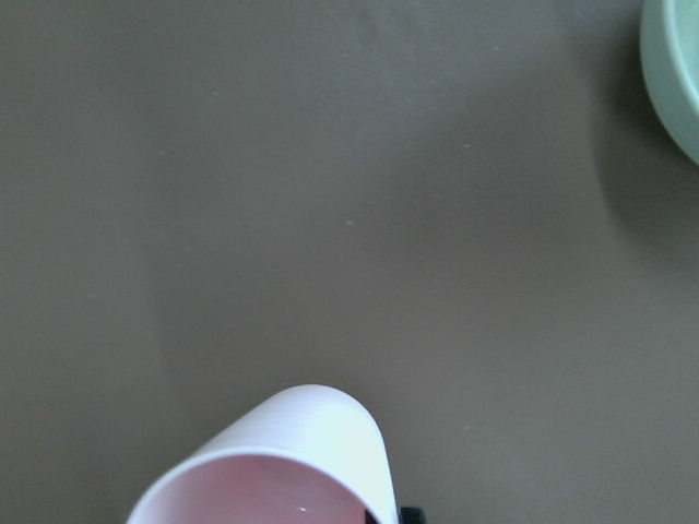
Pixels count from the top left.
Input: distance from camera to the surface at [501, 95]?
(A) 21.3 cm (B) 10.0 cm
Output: A
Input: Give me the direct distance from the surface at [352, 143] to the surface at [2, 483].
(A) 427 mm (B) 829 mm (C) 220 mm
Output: C
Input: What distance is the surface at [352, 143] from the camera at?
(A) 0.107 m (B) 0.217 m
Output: B
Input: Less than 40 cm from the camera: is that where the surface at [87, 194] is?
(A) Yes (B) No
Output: A
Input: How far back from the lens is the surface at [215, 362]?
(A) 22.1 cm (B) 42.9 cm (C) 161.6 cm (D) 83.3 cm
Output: A
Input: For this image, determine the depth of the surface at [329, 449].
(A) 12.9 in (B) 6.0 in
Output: B
